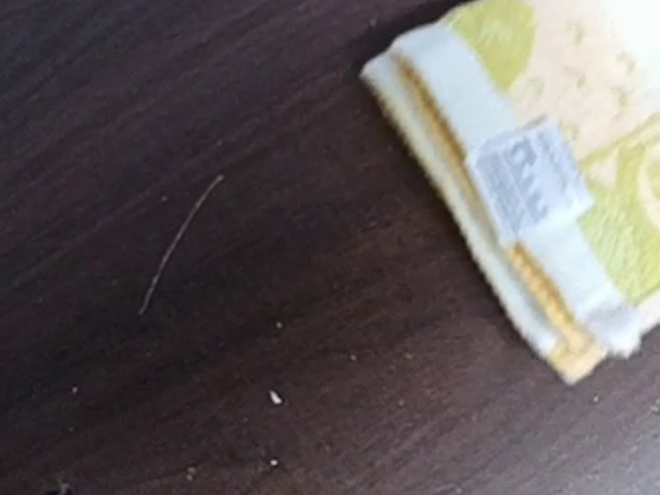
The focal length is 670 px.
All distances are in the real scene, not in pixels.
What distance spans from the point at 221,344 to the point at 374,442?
60 mm

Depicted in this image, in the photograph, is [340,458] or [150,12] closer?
[340,458]

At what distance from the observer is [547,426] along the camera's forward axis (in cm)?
20.8

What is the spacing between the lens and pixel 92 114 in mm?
236

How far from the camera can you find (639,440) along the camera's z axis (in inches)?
8.05

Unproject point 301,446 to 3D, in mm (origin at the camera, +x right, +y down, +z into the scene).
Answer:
(-10, 65, 213)

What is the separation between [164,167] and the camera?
0.758ft

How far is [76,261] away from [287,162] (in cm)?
8.3

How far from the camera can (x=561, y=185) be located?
213mm

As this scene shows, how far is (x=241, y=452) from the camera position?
8.42 inches

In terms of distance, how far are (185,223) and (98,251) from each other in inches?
1.33

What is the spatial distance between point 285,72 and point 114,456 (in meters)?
0.148

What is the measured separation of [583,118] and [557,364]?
84 mm

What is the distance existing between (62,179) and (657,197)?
21.3 cm

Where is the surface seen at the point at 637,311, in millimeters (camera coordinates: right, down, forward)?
(102, 22, 207)

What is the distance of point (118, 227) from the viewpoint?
0.229m

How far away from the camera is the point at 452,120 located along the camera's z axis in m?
0.217

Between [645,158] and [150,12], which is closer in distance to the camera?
[645,158]

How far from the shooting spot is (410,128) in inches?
8.75

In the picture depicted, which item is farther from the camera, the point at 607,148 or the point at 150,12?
the point at 150,12

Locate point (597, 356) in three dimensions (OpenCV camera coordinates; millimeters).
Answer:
(88, 37, 207)
